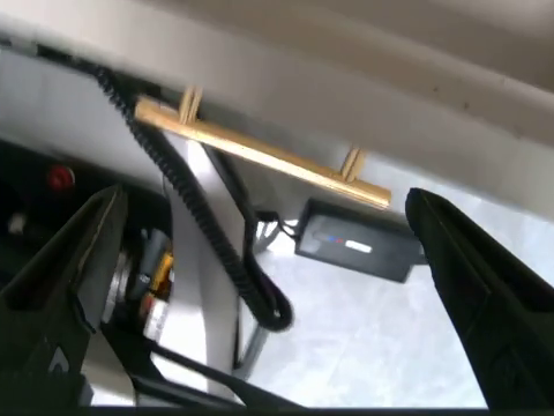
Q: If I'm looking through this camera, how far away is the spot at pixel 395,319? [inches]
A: 29.7
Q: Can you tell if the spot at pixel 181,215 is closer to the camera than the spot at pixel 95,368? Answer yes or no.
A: no
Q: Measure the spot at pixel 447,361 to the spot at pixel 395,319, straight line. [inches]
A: 5.7
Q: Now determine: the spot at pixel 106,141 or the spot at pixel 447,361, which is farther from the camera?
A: spot at pixel 447,361
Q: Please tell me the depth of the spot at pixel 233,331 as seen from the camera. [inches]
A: 19.7
